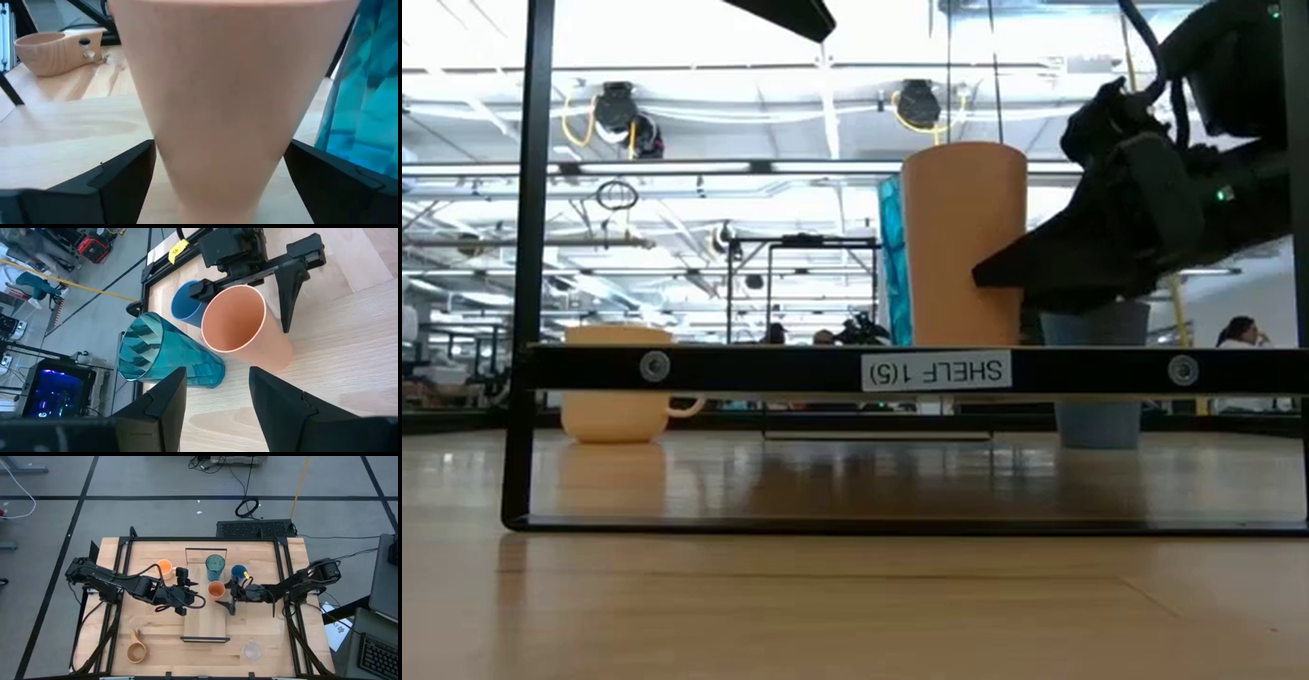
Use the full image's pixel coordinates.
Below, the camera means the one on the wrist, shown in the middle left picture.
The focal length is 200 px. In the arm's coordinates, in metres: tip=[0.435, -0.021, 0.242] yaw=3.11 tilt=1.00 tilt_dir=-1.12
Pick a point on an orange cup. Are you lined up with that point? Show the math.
Orange cup: at (239, 326)
Where the gripper would land if lowered straight down: (301, 417)
Error right in the picture: about -0.032 m
Error up in the picture: about 0.101 m
Picture right, in the arm's axes = (cos(yaw), sin(yaw)) = (cos(3.11), sin(3.11)) = (-1.000, 0.032)
Picture up, in the arm's axes = (-sin(yaw), cos(yaw)) = (-0.032, -1.000)
Move = error right * picture right + error up * picture up = -0.032 * (-1.000, 0.032) + 0.101 * (-0.032, -1.000) = (0.029, -0.102) m
Target = tip + move = (0.435, -0.021) + (0.029, -0.102) = (0.464, -0.123) m
Distance to move = sqrt(0.029^2 + (-0.102)^2) = 0.106 m
Lined up (within 0.02 m)? 0.106 >= 0.02, so no
